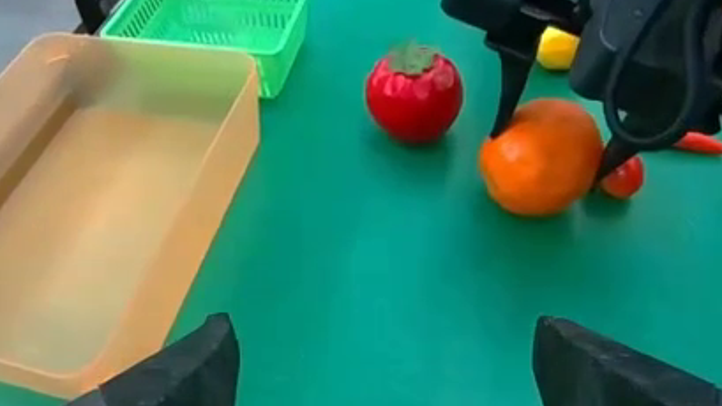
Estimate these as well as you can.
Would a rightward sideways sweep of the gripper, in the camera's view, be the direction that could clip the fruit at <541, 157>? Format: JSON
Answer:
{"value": "yes"}
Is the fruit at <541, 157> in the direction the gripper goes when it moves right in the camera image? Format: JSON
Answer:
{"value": "yes"}
